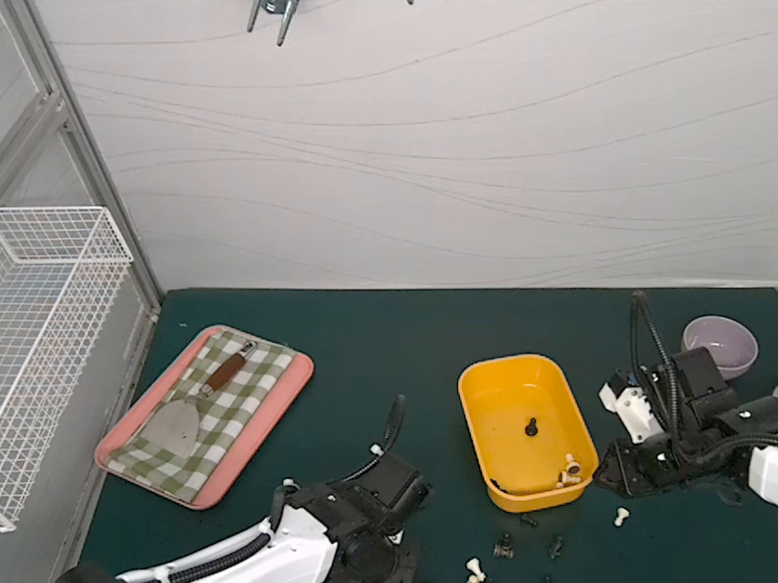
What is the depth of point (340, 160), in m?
1.067
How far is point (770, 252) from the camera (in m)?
1.207
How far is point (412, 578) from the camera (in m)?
0.769
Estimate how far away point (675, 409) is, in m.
0.680
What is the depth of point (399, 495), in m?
0.690
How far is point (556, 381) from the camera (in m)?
1.049
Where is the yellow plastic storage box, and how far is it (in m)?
(534, 445), 1.042 m
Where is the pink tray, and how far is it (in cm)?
(295, 378), 110.9 cm
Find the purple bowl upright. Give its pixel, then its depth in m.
(731, 348), 1.120 m
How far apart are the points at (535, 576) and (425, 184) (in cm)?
62.9
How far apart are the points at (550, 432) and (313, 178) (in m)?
0.547
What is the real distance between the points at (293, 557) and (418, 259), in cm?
76.2
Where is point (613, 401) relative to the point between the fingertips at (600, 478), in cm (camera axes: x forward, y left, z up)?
-4.7, -0.5, 10.0
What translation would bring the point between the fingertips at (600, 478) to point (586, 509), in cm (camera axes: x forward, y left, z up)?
10.3, -0.3, -6.2
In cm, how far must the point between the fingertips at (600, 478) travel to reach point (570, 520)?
12.5
